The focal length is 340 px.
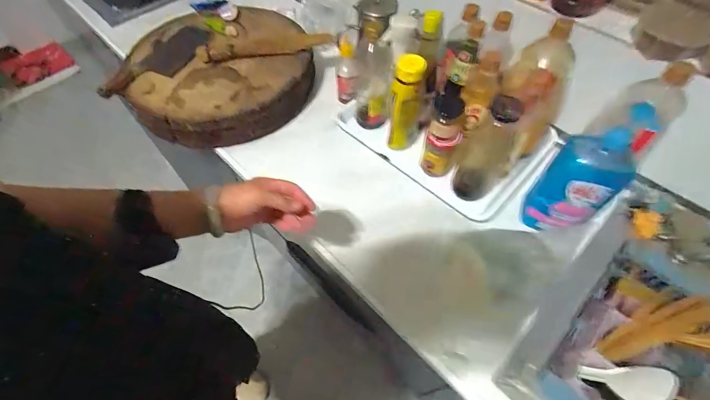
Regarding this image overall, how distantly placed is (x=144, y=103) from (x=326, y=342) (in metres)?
1.058

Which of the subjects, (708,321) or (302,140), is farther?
(302,140)

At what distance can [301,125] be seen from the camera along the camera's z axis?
34.03 inches

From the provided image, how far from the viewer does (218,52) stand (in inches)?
33.89

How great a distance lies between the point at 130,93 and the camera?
30.44 inches

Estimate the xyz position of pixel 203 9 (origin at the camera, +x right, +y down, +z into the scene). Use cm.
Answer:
(-44.6, -56.0, 99.3)

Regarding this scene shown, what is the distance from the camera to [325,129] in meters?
0.843

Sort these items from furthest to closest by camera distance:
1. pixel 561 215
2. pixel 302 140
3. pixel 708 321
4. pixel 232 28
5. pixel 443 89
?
pixel 232 28, pixel 302 140, pixel 443 89, pixel 561 215, pixel 708 321

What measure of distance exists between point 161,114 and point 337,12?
70.0 centimetres

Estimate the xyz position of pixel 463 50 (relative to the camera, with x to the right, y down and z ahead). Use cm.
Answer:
(21.6, -29.8, 67.5)

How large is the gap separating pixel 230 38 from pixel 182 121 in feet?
1.071

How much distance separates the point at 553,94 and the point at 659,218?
36.5cm

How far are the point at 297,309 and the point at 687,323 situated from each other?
117.8 cm

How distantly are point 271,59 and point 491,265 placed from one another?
712 mm

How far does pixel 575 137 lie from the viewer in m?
0.580

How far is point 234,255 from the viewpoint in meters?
1.514

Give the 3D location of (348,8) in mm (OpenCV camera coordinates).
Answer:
(-20, -627, 1107)

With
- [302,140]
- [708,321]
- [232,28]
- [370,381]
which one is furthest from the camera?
[370,381]

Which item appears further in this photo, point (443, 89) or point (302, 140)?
point (302, 140)

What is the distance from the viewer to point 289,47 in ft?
2.953

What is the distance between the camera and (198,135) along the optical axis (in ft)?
2.668

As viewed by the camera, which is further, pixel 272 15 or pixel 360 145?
pixel 272 15

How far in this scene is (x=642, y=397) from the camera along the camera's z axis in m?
0.472
